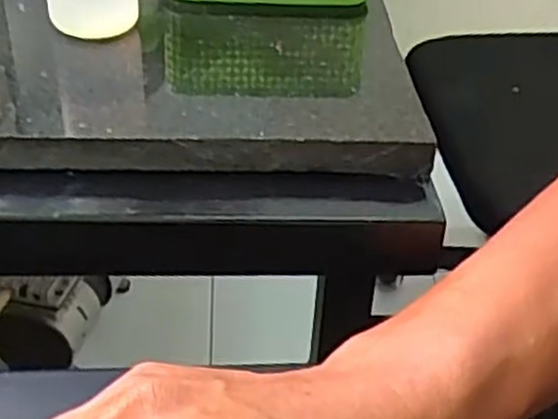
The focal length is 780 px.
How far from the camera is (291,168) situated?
1.201 ft

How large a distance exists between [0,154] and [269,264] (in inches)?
5.02

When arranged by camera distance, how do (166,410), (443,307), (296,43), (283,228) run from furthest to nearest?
1. (296,43)
2. (283,228)
3. (443,307)
4. (166,410)

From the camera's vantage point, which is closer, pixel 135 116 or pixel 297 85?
pixel 135 116

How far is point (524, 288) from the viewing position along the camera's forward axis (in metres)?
0.310

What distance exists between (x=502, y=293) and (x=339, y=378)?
79 mm

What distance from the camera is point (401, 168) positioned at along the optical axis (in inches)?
14.45

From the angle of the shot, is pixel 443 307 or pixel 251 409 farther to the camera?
pixel 443 307

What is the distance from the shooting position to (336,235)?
1.143 ft

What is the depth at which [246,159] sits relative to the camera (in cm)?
36.1

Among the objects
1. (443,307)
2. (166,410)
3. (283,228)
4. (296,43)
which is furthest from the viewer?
(296,43)

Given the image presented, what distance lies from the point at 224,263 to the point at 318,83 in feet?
0.687

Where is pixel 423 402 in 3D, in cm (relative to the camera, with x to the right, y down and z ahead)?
(5.0, 6.6, 26.8)

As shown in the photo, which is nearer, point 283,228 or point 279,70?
point 283,228

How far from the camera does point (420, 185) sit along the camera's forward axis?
1.207 feet

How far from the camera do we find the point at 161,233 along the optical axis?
34.0cm

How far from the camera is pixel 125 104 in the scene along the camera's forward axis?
0.375m

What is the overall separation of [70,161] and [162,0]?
163 millimetres

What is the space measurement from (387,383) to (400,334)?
1.15 inches

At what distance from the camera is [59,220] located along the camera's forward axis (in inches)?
13.18

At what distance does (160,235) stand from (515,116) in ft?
3.544

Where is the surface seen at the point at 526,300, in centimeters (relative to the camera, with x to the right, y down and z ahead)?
(9.7, 3.6, 30.5)

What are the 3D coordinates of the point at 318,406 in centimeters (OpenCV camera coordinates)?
(1.3, 6.3, 25.2)
